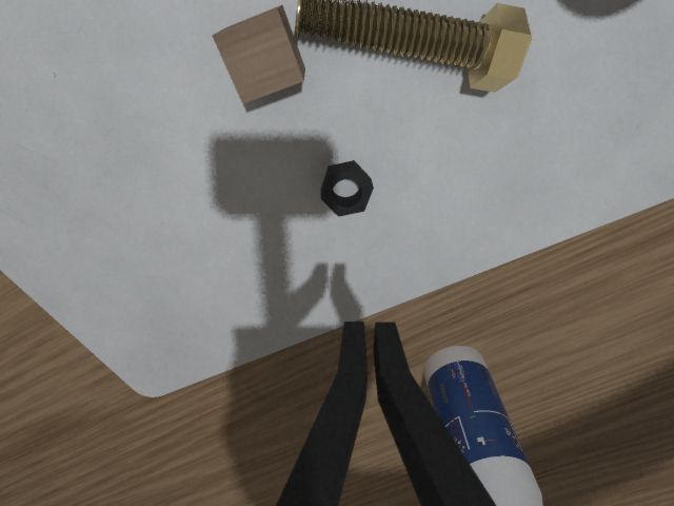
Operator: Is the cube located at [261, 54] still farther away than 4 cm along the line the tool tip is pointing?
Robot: yep
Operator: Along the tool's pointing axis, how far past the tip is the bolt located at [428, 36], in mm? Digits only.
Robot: 105
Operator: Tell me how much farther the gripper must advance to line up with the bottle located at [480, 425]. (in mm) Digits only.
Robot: 61
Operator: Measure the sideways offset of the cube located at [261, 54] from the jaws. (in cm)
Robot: 4 to the left
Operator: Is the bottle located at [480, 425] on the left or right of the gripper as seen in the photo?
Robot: right
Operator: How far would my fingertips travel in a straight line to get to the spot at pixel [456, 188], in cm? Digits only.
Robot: 14
